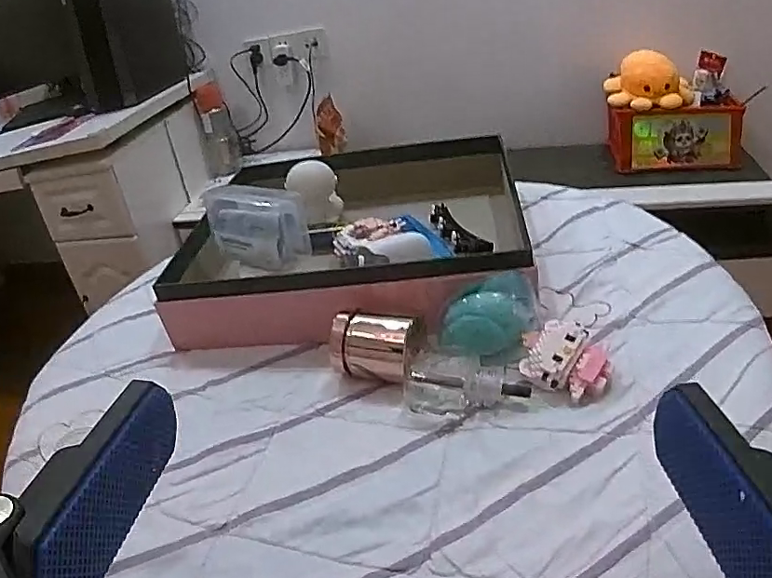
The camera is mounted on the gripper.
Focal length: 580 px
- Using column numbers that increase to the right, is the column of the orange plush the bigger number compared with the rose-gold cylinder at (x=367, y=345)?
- yes
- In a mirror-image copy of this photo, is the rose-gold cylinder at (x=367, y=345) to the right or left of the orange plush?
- right
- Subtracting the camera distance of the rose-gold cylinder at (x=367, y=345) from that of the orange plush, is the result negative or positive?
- positive
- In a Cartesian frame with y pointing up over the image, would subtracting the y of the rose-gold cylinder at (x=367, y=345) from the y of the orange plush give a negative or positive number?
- positive
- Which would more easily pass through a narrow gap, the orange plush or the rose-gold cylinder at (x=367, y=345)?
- the rose-gold cylinder
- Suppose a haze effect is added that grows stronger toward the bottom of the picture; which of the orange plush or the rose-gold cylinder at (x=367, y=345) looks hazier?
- the rose-gold cylinder
